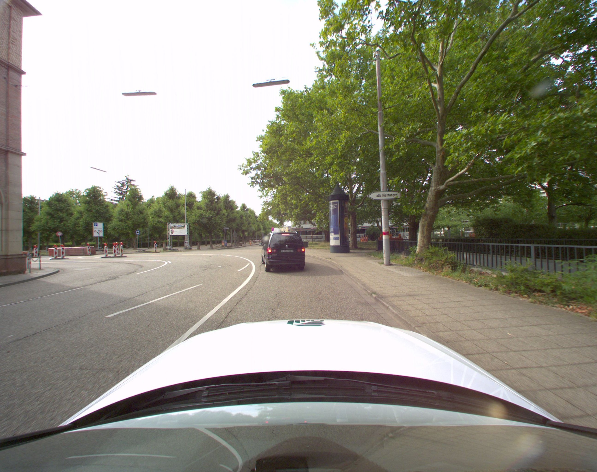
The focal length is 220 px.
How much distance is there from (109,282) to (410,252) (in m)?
11.8

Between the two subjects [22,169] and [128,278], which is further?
[22,169]

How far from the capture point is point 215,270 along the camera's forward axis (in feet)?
35.1

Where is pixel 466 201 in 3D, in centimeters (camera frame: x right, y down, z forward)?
(1688, -337, 2298)

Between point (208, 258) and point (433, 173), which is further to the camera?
point (208, 258)

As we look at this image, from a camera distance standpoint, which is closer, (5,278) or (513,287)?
(513,287)

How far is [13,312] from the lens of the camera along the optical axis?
4.88 meters

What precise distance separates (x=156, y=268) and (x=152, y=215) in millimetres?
37796

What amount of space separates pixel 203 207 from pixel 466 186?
1303 inches

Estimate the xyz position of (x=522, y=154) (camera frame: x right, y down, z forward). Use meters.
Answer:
(4.55, -1.64, 4.62)

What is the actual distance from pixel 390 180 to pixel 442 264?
692 centimetres

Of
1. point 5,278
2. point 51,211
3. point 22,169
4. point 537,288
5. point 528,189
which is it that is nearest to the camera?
point 537,288

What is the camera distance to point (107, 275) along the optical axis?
34.6 ft

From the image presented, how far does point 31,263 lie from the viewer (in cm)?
1143

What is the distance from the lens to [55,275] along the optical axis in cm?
1116

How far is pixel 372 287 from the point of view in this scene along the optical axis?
593 cm

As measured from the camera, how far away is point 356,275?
760cm

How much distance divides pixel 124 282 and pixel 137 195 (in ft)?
124

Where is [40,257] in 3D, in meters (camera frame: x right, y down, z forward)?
(-15.52, 1.34, 13.22)

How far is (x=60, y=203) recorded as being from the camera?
38828mm

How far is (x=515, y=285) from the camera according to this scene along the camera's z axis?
4.63 m

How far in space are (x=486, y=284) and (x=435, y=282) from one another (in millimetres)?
1072

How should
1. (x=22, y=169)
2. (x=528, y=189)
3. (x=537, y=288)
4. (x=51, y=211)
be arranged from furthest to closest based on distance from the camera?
(x=51, y=211) > (x=528, y=189) > (x=22, y=169) > (x=537, y=288)
